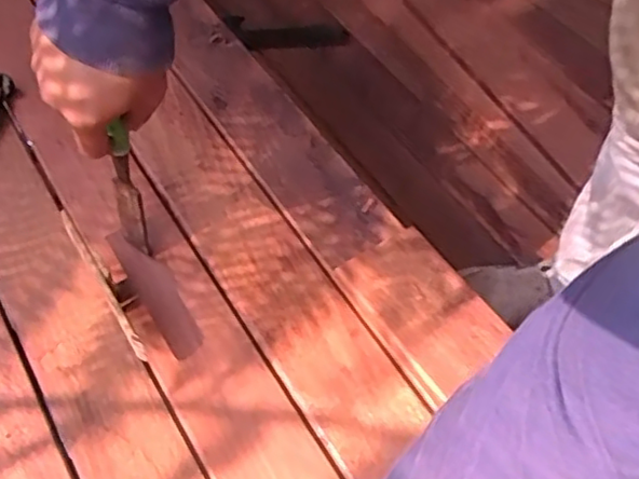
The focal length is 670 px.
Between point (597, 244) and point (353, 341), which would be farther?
point (597, 244)

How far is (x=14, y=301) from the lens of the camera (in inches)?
22.70

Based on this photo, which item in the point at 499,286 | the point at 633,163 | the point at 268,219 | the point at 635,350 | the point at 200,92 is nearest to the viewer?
the point at 635,350

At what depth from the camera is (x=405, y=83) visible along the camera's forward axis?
128.4 cm

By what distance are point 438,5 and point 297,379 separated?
100.4cm

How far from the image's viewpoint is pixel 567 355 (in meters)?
0.27

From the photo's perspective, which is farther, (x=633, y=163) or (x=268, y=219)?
(x=633, y=163)

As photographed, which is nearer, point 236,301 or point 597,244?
point 236,301

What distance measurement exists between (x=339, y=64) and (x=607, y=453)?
116.7 centimetres

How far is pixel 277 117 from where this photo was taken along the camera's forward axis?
724 millimetres

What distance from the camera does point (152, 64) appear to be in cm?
42.6

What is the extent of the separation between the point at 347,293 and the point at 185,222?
17.2 centimetres

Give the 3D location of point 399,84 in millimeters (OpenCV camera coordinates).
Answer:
(139, -283, 1318)

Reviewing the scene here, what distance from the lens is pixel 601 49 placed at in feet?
4.70

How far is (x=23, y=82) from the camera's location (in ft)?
2.45

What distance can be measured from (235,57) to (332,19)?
2.430ft

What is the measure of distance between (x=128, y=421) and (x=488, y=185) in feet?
2.68

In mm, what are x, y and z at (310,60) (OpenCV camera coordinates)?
(-26, -340, 1343)

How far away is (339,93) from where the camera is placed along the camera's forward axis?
1.30 meters

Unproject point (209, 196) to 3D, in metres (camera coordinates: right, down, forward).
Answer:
(-0.111, -0.042, 0.664)

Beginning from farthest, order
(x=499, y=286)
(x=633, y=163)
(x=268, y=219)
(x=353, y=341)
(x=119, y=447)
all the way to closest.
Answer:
(x=499, y=286) > (x=633, y=163) > (x=268, y=219) > (x=353, y=341) > (x=119, y=447)

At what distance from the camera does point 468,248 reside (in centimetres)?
110.5

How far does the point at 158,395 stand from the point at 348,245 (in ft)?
0.74
